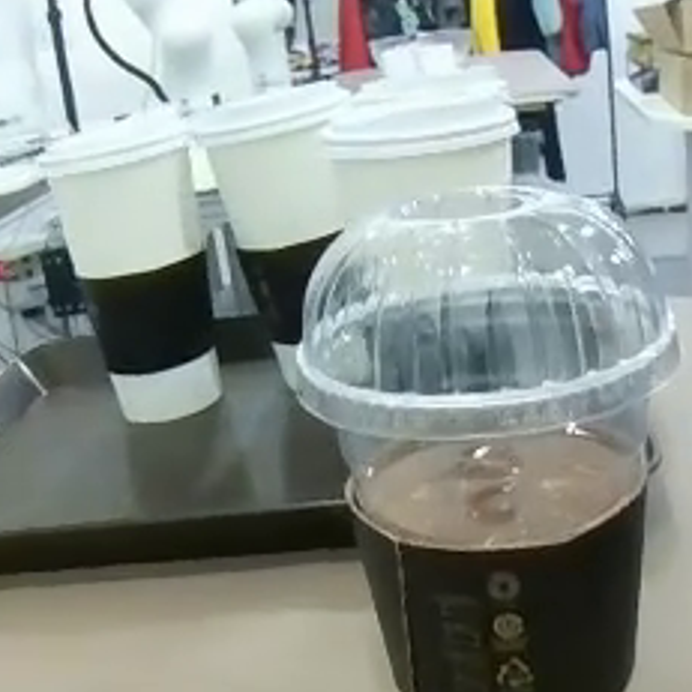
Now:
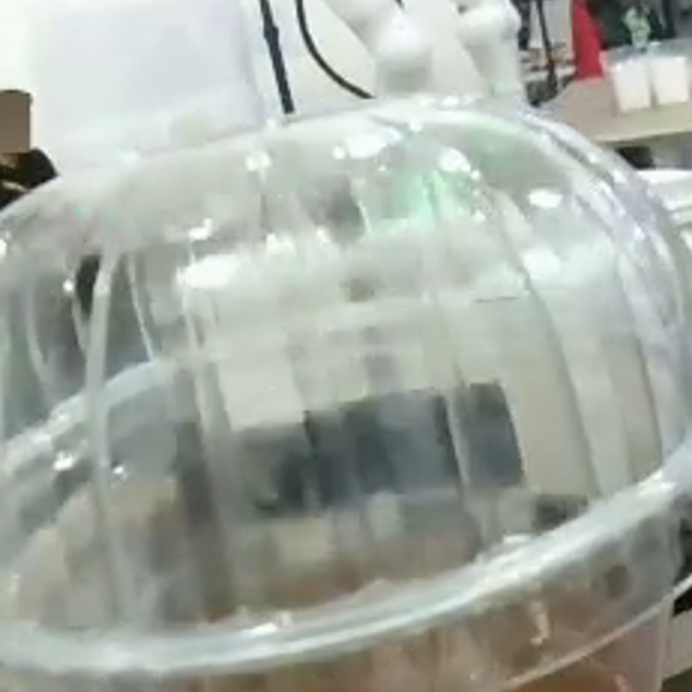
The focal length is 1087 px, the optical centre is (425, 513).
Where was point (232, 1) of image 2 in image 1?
out of view
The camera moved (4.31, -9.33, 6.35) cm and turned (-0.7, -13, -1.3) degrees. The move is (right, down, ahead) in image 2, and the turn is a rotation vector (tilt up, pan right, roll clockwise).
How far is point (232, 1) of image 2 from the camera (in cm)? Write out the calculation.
Match in image 1: out of view, so can't triangulate
Depth: about 226.8 cm
